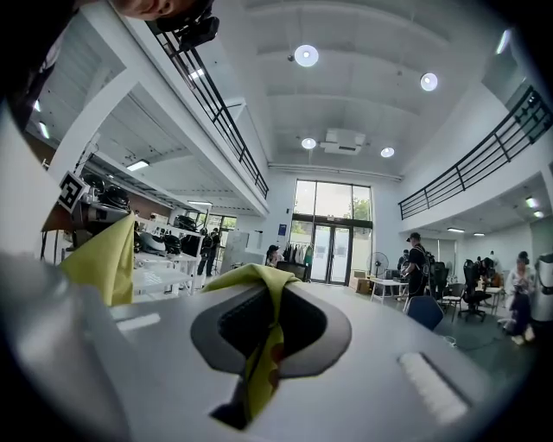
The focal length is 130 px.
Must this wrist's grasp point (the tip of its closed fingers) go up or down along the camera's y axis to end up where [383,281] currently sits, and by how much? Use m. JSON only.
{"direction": "down", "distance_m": 1.200}

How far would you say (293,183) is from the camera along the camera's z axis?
5552 millimetres

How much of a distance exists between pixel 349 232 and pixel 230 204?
4868mm

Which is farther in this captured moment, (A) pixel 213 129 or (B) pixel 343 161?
(B) pixel 343 161

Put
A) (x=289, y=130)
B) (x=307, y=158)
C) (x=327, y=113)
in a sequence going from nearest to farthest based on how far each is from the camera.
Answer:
(x=327, y=113) → (x=289, y=130) → (x=307, y=158)

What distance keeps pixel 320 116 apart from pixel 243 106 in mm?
2624

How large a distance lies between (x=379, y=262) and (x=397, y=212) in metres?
2.399

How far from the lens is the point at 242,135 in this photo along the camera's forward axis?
3260 mm

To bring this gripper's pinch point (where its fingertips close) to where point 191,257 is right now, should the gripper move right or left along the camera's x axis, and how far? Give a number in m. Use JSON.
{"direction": "left", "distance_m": 1.424}

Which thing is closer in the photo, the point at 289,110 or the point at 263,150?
the point at 289,110

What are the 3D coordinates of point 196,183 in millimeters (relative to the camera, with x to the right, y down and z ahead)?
(-2392, -908, 3428)

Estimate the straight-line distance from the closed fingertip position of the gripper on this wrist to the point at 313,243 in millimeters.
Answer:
5077

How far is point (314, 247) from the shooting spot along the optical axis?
4.833 meters

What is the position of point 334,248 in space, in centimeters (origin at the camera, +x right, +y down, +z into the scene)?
(217.7, 130.1, 468.9)

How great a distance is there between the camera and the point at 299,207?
5387 millimetres

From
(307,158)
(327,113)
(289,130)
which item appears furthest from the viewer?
(307,158)

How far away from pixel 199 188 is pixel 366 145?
6400 mm

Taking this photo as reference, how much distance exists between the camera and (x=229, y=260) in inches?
180.26

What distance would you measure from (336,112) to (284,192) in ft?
11.733

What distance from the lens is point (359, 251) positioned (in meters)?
4.500

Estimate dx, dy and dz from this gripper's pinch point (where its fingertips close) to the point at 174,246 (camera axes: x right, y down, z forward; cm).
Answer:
(-154.8, 43.4, 153.8)

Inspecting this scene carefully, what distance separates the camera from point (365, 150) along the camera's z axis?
4.602m

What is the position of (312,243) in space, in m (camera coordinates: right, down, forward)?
(1.323, 1.140, 4.869)

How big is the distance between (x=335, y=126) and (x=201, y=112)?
176.01 inches

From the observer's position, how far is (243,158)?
3401mm

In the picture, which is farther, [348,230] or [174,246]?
[348,230]

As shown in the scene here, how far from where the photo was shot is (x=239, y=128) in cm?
306.5
